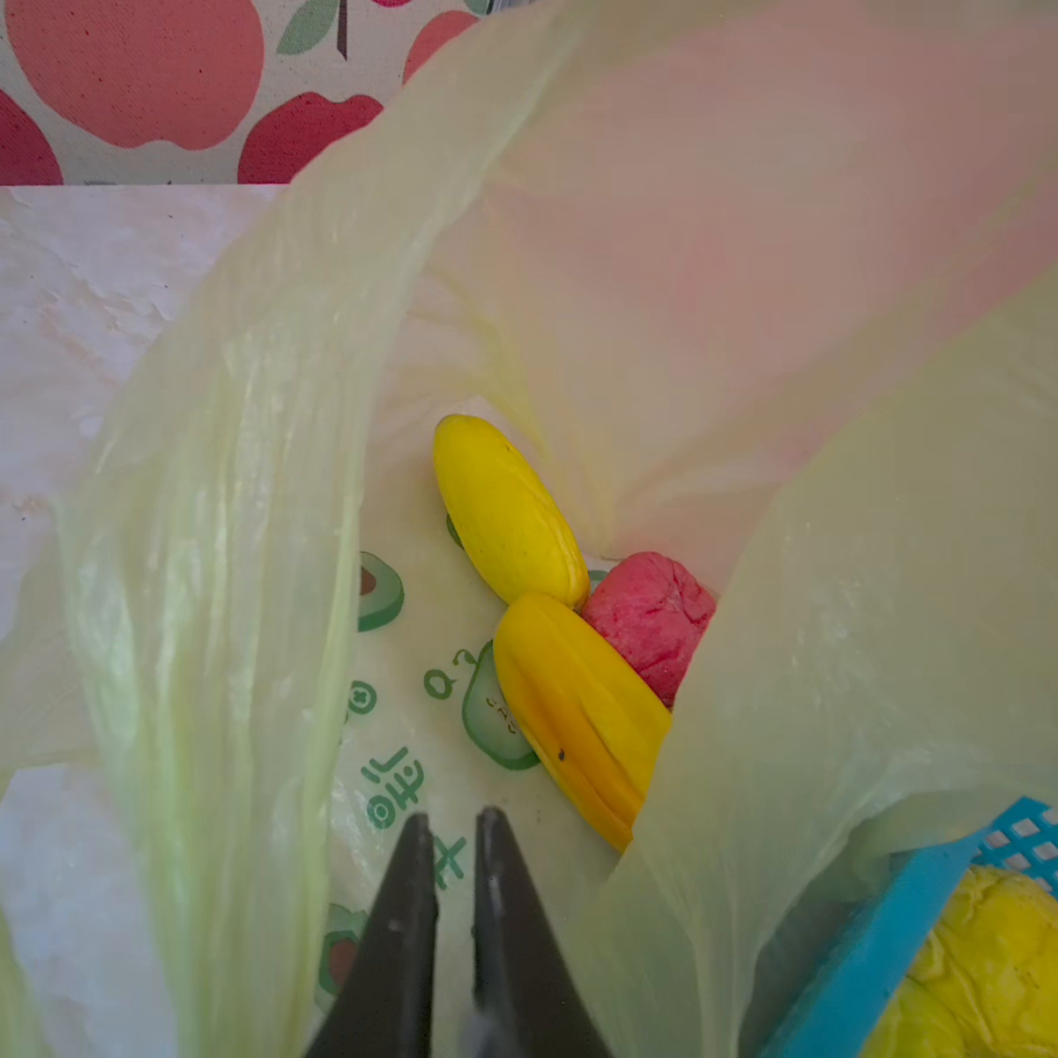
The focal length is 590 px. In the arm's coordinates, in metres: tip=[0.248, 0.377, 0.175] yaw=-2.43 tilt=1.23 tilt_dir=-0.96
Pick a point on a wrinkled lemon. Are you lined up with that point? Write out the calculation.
Wrinkled lemon: at (1004, 964)
Where the gripper would land, going straight down: (320, 976)
Error right in the picture ≈ 0.239 m
Error up in the picture ≈ 0.002 m
Picture right, in the arm's axes = (cos(yaw), sin(yaw)) = (cos(-2.43), sin(-2.43)) = (-0.757, -0.653)
Picture up, in the arm's axes = (-sin(yaw), cos(yaw)) = (0.653, -0.757)
Move = error right * picture right + error up * picture up = 0.239 * (-0.757, -0.653) + 0.002 * (0.653, -0.757) = (-0.180, -0.158) m
Goal = tip + move = (0.248, 0.377) + (-0.180, -0.158) = (0.068, 0.219) m
Distance to move = sqrt((-0.180)^2 + (-0.158)^2) = 0.240 m
Lined up (within 0.02 m)? 0.240 >= 0.02, so no
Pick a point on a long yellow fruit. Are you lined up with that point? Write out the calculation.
Long yellow fruit: at (593, 718)
Where the gripper would land, going straight down: (320, 976)
Error right in the picture ≈ 0.098 m
Error up in the picture ≈ 0.081 m
Picture right, in the arm's axes = (cos(yaw), sin(yaw)) = (cos(-2.43), sin(-2.43)) = (-0.757, -0.653)
Picture up, in the arm's axes = (-sin(yaw), cos(yaw)) = (0.653, -0.757)
Move = error right * picture right + error up * picture up = 0.098 * (-0.757, -0.653) + 0.081 * (0.653, -0.757) = (-0.021, -0.125) m
Goal = tip + move = (0.248, 0.377) + (-0.021, -0.125) = (0.227, 0.252) m
Distance to move = sqrt((-0.021)^2 + (-0.125)^2) = 0.127 m
Lined up (within 0.02 m)? 0.127 >= 0.02, so no
